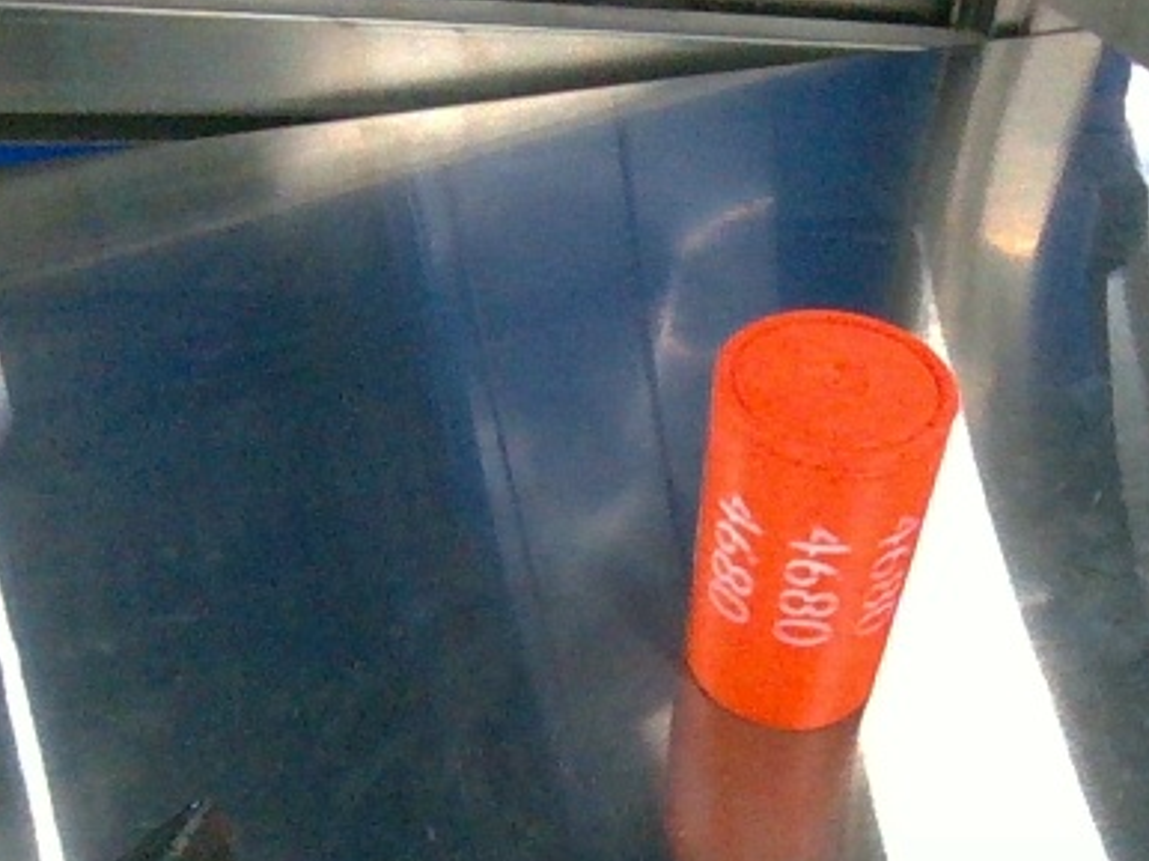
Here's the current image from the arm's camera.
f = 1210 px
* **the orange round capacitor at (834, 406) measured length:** 95 mm
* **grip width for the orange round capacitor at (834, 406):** 45 mm
